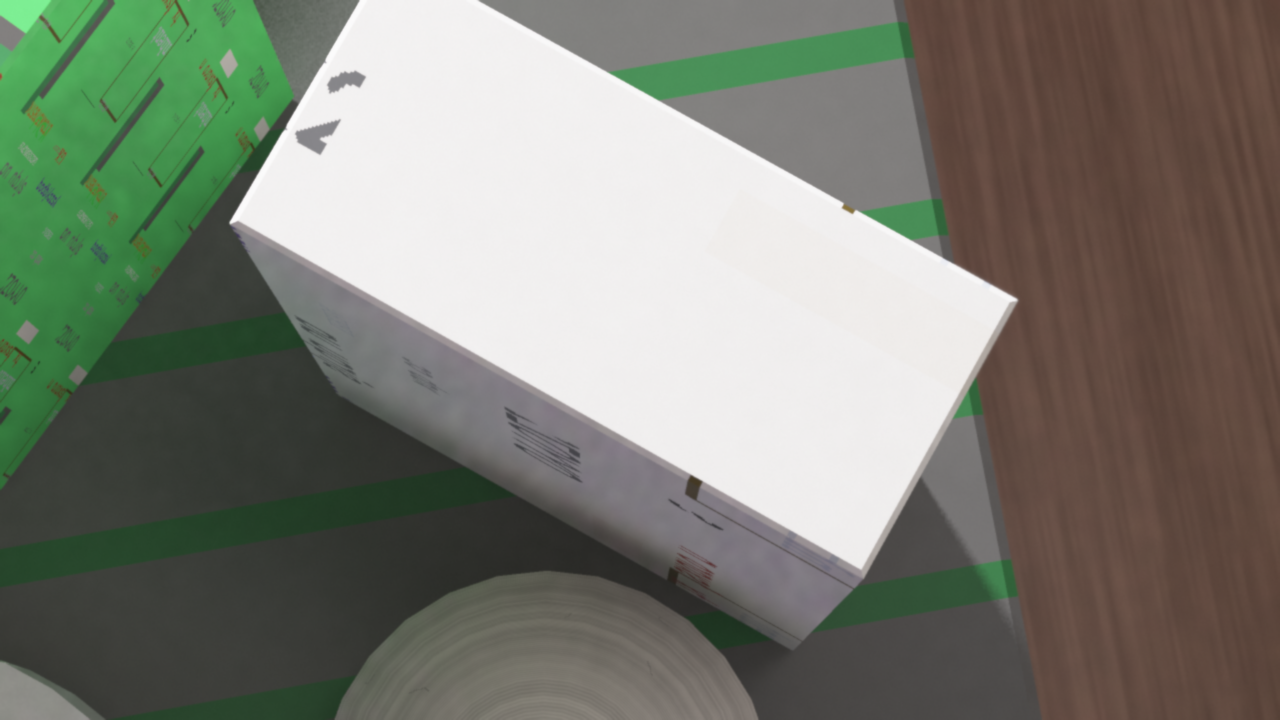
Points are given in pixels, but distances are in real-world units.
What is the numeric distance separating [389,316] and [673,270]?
35 millimetres

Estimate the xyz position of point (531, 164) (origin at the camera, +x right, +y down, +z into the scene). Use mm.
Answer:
(-13, -24, 431)

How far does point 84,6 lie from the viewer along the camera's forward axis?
0.457 m

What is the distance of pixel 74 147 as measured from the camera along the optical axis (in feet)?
1.631

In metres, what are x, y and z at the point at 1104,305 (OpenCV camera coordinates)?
(0.185, -0.022, 1.411)

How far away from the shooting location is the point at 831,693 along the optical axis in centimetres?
59.3

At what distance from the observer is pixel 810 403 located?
427mm

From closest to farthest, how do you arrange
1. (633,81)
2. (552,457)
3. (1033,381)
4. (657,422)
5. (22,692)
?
(657,422), (552,457), (22,692), (633,81), (1033,381)

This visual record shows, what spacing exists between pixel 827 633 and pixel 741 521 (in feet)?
0.523

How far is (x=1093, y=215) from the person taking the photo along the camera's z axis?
141.6 cm

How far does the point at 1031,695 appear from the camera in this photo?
0.594 m

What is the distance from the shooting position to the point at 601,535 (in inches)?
22.82

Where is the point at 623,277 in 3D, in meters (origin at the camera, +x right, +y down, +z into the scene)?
(-0.002, -0.010, 0.429)

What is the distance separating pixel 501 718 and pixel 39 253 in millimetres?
96

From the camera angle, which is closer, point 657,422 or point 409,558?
point 657,422

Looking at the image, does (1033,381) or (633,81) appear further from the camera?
(1033,381)

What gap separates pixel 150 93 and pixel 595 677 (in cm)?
10.8

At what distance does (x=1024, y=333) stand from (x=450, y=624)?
2.923ft

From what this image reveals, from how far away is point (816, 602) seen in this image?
1.598 feet

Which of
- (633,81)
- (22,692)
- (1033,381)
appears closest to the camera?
(22,692)

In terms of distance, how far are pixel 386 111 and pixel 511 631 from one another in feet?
0.409

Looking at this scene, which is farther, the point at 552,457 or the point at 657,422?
the point at 552,457

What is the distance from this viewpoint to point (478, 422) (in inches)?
19.86
